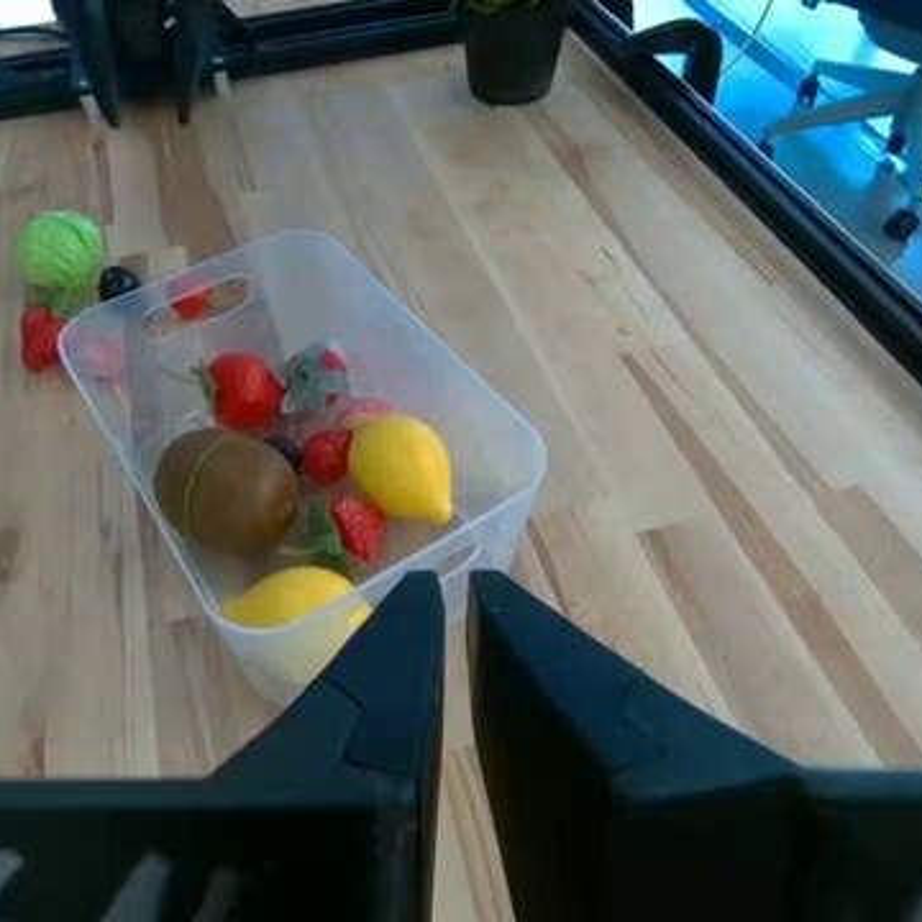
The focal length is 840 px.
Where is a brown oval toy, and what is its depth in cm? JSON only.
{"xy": [226, 485], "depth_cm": 35.4}
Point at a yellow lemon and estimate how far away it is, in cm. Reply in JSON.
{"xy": [398, 449], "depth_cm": 33.1}
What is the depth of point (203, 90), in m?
0.69
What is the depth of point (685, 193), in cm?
56.2
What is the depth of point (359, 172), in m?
0.59
